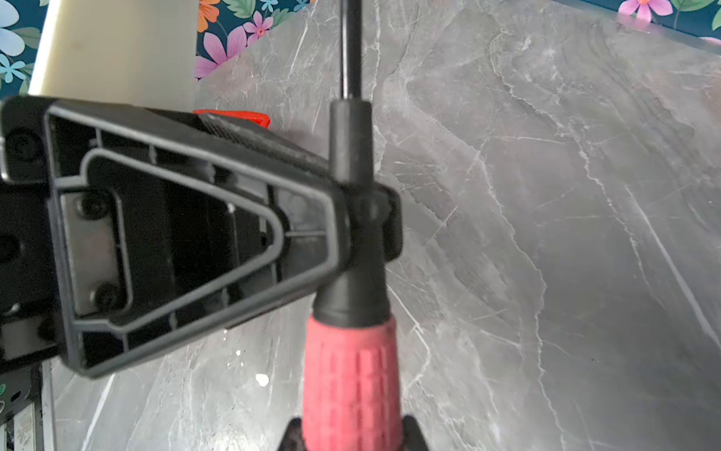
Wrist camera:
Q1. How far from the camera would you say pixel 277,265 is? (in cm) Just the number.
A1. 8.1

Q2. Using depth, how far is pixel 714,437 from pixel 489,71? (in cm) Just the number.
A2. 35.8

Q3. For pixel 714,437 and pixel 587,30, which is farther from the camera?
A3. pixel 587,30

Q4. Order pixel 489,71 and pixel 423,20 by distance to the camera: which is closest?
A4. pixel 489,71

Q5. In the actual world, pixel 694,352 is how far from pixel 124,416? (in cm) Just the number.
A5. 44.5

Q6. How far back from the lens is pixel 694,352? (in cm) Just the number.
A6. 25.9

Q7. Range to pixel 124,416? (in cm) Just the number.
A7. 33.8

